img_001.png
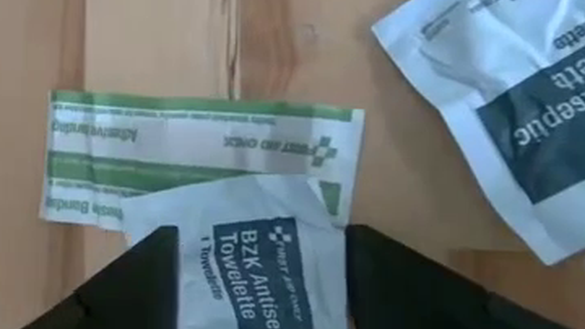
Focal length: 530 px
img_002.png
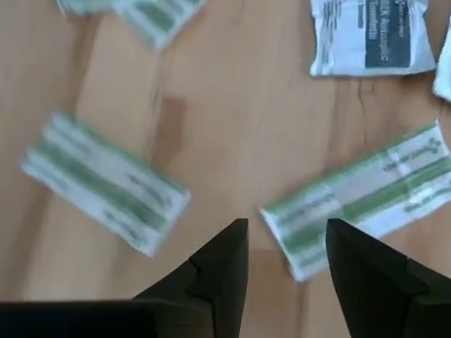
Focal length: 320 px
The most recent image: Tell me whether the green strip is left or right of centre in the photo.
left
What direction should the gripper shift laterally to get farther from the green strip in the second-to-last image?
right
